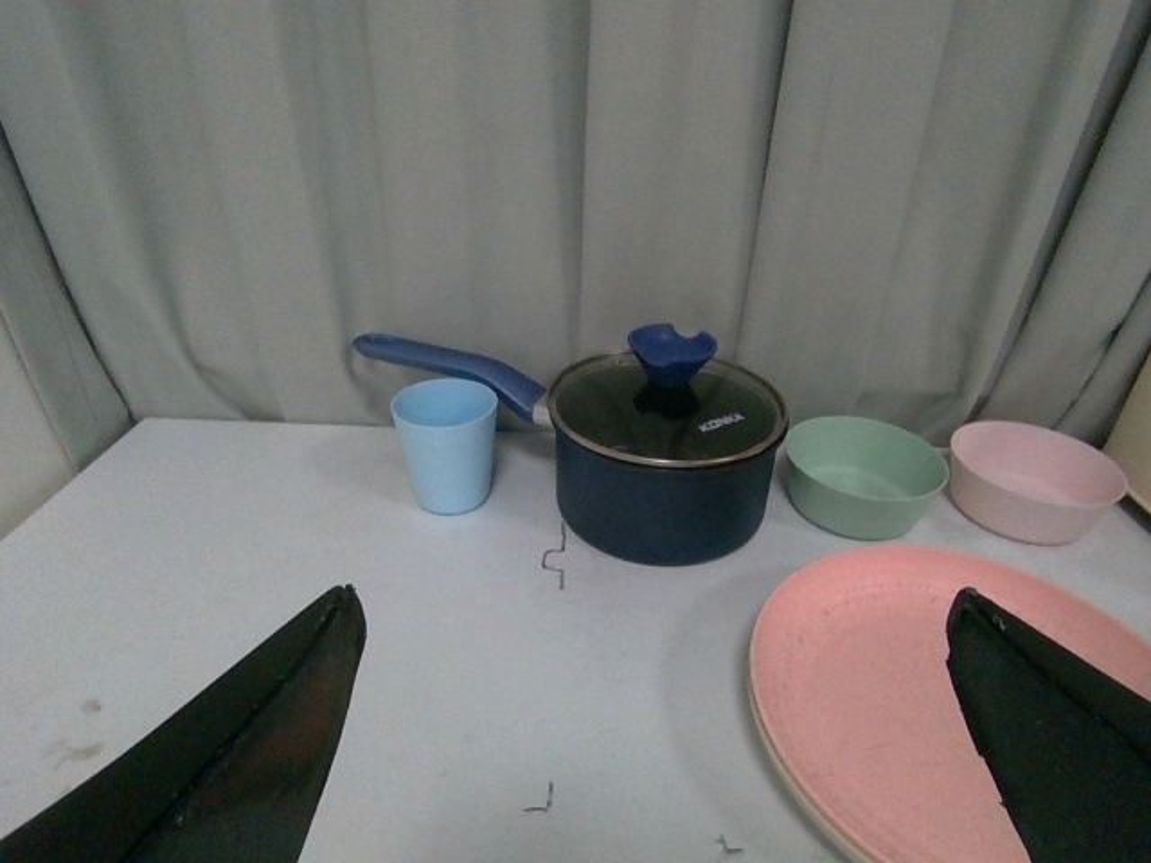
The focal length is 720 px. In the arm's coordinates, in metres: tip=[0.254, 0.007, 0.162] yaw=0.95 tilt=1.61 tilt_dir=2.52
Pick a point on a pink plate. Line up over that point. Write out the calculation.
Pink plate: pixel (864, 703)
Going straight down, the gripper lands: below the image
Error right in the image ≈ 0.158 m
Error up in the image ≈ 0.197 m
Image right, in the arm's axes = (cos(yaw), sin(yaw)) = (cos(0.95), sin(0.95)) = (0.582, 0.813)
Image up, in the arm's axes = (-sin(yaw), cos(yaw)) = (-0.813, 0.582)
Move = error right * image right + error up * image up = 0.158 * (0.582, 0.813) + 0.197 * (-0.813, 0.582) = (-0.068, 0.243) m
Target = tip + move = (0.254, 0.007) + (-0.068, 0.243) = (0.186, 0.250) m
Distance to move = sqrt((-0.068)^2 + 0.243^2) = 0.252 m
Lined up before the move (within 0.02 m)? 0.252 >= 0.02, so no
